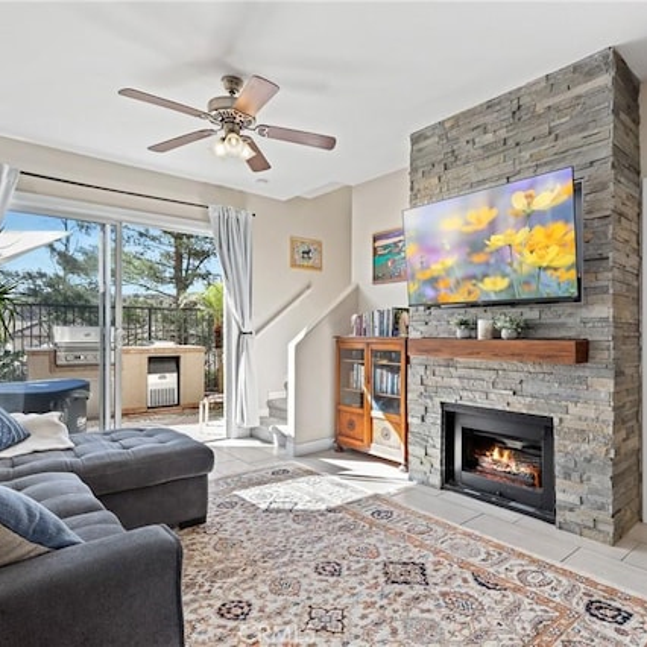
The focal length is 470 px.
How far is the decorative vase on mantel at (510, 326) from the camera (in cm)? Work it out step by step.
Edges: (495, 326), (525, 326)
Physical span ~ 18.6 cm
Apparent span = 525 - 495 = 30 px
Depth = focal length * physical span / apparent span = 470 * 18.6 / 30 = 291.4 cm
